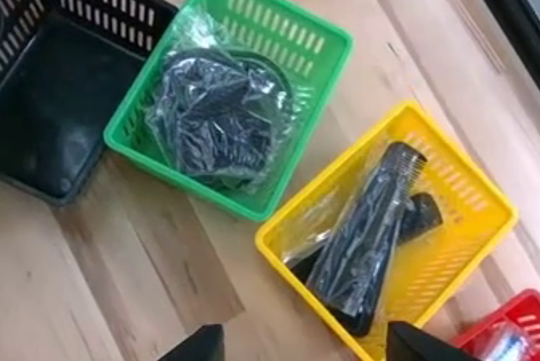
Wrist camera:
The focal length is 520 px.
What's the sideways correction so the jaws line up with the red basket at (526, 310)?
right by 6.6 inches

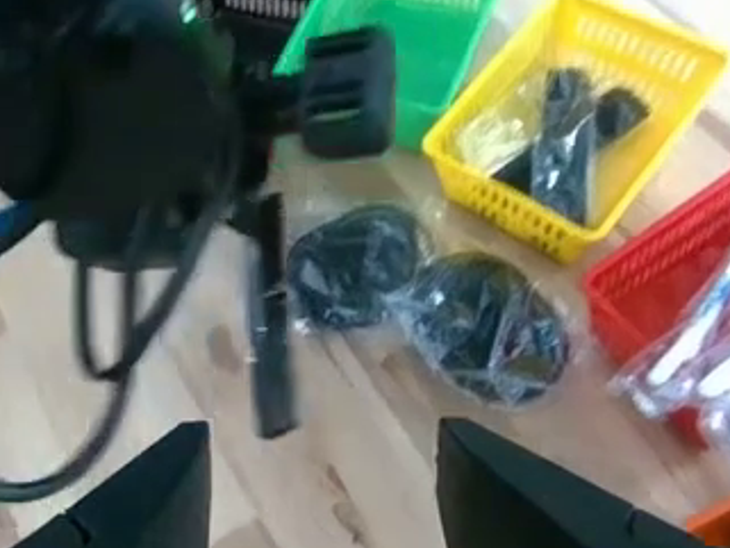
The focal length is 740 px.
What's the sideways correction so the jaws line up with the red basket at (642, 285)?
right by 8.1 inches

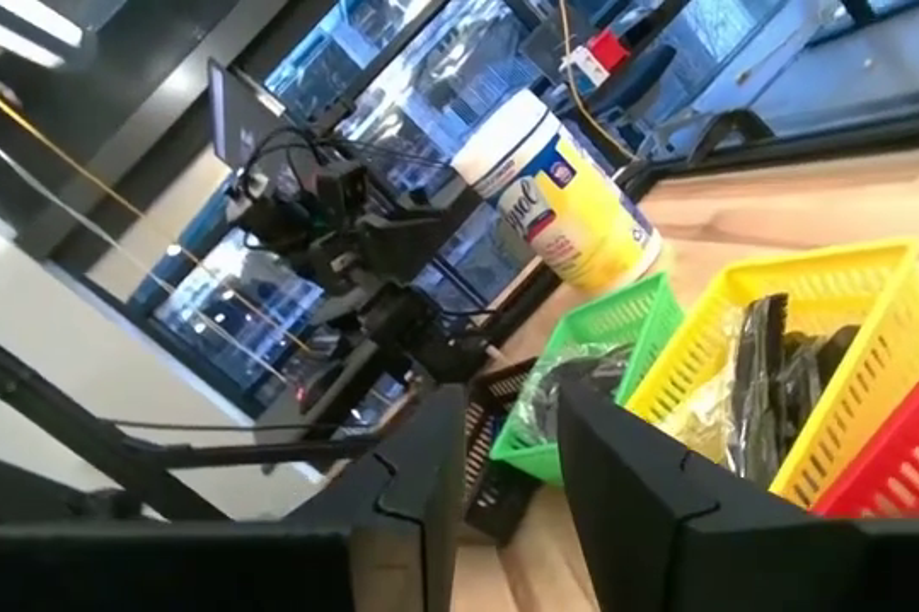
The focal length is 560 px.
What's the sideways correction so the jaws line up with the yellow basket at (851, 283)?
right by 7.2 inches

